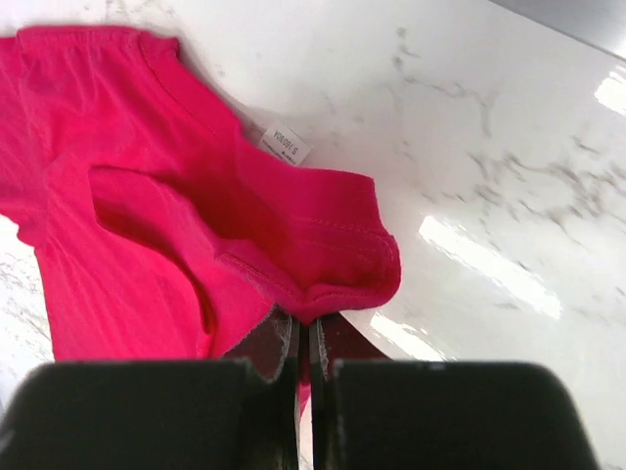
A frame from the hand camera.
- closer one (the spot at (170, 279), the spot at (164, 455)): the spot at (164, 455)
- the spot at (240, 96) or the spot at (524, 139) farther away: the spot at (240, 96)
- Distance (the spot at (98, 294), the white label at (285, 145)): 0.220m
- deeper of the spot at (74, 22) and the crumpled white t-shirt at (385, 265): crumpled white t-shirt not visible
